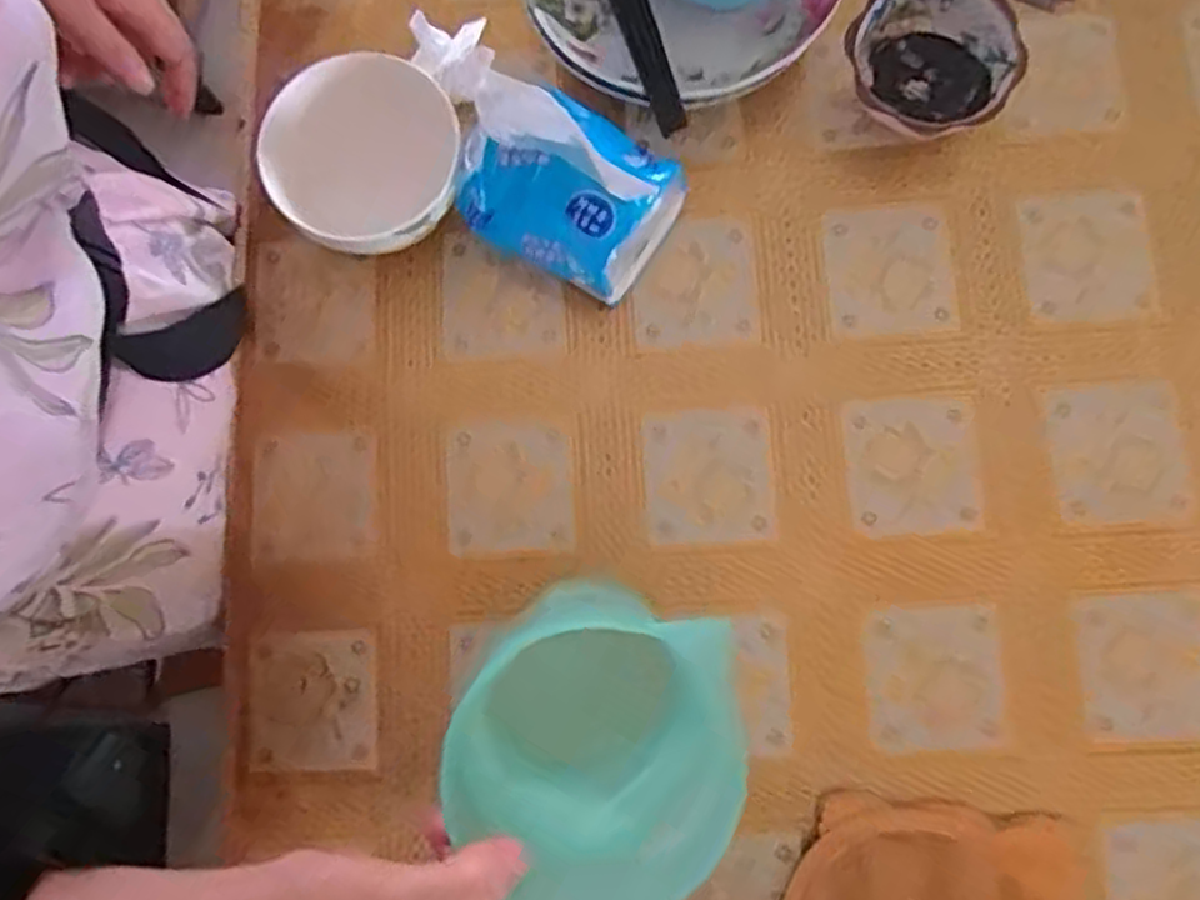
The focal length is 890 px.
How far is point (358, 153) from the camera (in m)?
0.511
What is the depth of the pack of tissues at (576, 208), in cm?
51.3
